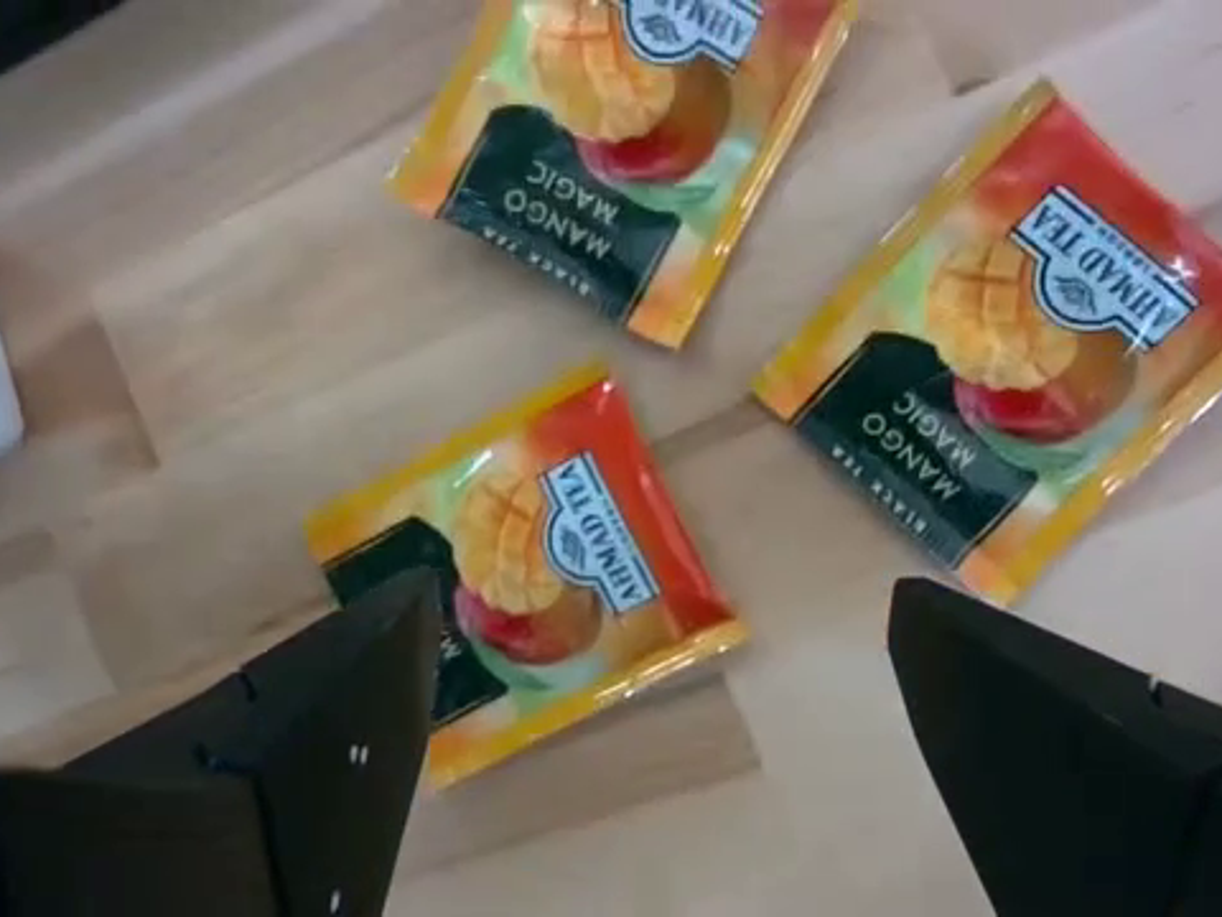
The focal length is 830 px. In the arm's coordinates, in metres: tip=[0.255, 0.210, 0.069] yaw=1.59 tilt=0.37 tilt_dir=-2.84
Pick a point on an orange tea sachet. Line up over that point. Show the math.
Orange tea sachet: at (528, 510)
Going straight down, the gripper lands at: (686, 551)
Error right in the picture ≈ -0.038 m
Error up in the picture ≈ 0.010 m
Picture right, in the arm's axes = (cos(yaw), sin(yaw)) = (cos(1.59), sin(1.59)) = (-0.019, 1.000)
Picture up, in the arm's axes = (-sin(yaw), cos(yaw)) = (-1.000, -0.019)
Move = error right · picture right + error up · picture up = -0.038 · (-0.019, 1.000) + 0.010 · (-1.000, -0.019) = (-0.009, -0.038) m
Target = tip + move = (0.255, 0.210) + (-0.009, -0.038) = (0.246, 0.172) m
Length of the move = √((-0.009)² + (-0.038)²) = 0.039 m
Lined up before moving (within 0.02 m)? 0.039 ≥ 0.02, so no
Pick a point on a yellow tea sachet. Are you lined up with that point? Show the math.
Yellow tea sachet: at (596, 154)
Going straight down, the gripper lands at: (686, 551)
Error right in the picture ≈ -0.018 m
Error up in the picture ≈ 0.089 m
Picture right, in the arm's axes = (cos(yaw), sin(yaw)) = (cos(1.59), sin(1.59)) = (-0.019, 1.000)
Picture up, in the arm's axes = (-sin(yaw), cos(yaw)) = (-1.000, -0.019)
Move = error right · picture right + error up · picture up = -0.018 · (-0.019, 1.000) + 0.089 · (-1.000, -0.019) = (-0.089, -0.020) m
Target = tip + move = (0.255, 0.210) + (-0.089, -0.020) = (0.166, 0.190) m
Length of the move = √((-0.089)² + (-0.020)²) = 0.091 m
Lined up (within 0.02 m)? 0.091 ≥ 0.02, so no
